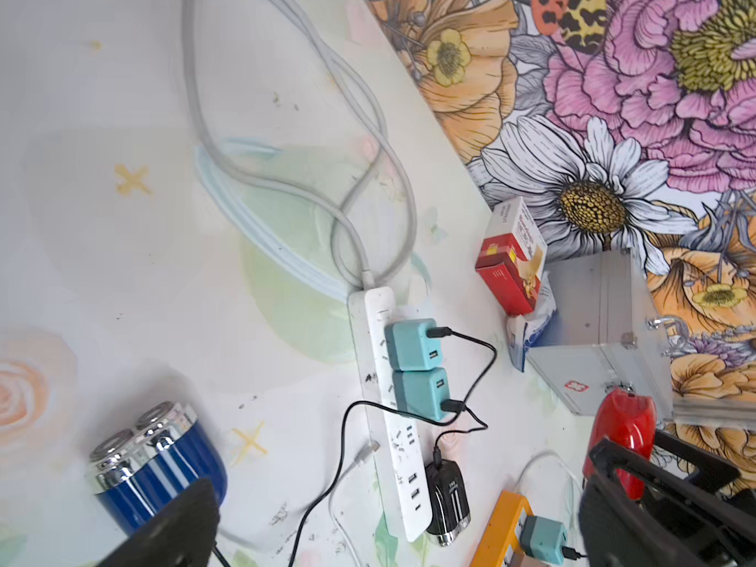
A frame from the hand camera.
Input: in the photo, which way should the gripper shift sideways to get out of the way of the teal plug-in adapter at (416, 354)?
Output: Left
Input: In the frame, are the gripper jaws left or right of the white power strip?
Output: Right
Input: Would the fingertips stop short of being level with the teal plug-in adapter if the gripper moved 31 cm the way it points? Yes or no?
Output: No
